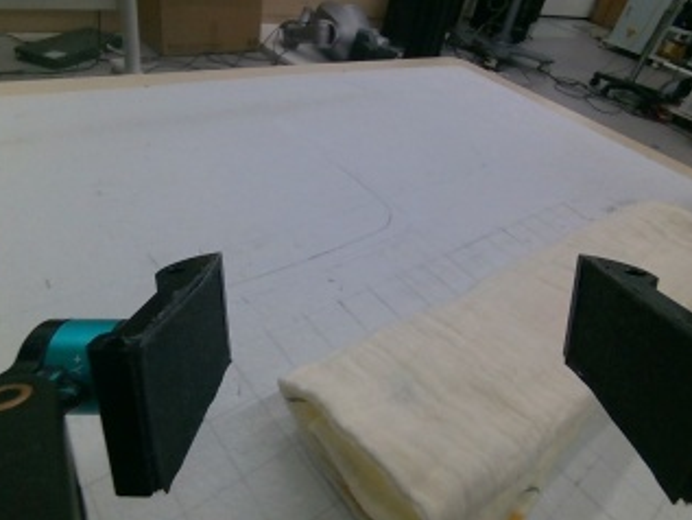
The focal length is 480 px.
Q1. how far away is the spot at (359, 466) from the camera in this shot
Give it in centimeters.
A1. 14.0 cm.

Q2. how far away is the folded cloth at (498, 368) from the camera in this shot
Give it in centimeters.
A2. 17.6 cm.

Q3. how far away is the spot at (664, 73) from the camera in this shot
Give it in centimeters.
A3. 351.2 cm.

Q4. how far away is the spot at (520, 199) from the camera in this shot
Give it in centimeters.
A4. 34.5 cm.

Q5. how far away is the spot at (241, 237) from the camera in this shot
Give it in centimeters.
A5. 25.0 cm.

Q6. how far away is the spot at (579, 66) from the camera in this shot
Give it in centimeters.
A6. 357.7 cm.

